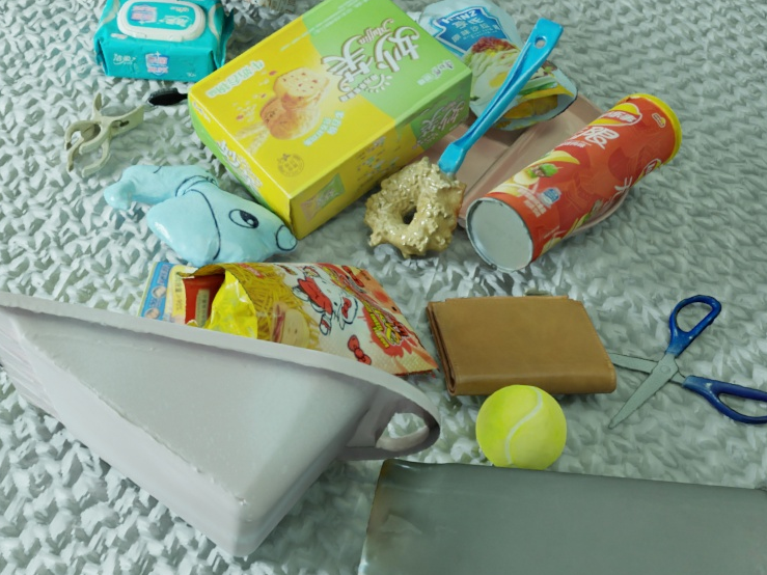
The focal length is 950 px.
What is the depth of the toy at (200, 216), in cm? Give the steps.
Edge pixels: (124, 170), (267, 259)
True size across the view ≈ 14.3 cm
Size in pixels = √((267 - 124)² + (259 - 170)²) = 168 px
Distance = focal length × true size / size in pixels = 950 × 14.3 / 168 = 80.9 cm
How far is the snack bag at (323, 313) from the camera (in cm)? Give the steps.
Edge pixels: (181, 278), (416, 334)
True size across the view ≈ 18.0 cm
Size in pixels = √((416 - 181)² + (334 - 278)²) = 242 px
Distance = focal length × true size / size in pixels = 950 × 18.0 / 242 = 70.7 cm
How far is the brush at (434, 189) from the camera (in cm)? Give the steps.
Edge pixels: (540, 18), (410, 258)
True size across the view ≈ 23.7 cm
Size in pixels = √((540 - 410)² + (258 - 18)²) = 273 px
Distance = focal length × true size / size in pixels = 950 × 23.7 / 273 = 82.5 cm
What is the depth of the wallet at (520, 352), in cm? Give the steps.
Edge pixels: (435, 346), (603, 344)
True size across the view ≈ 13.5 cm
Size in pixels = √((603 - 435)² + (346 - 344)²) = 168 px
Distance = focal length × true size / size in pixels = 950 × 13.5 / 168 = 76.3 cm
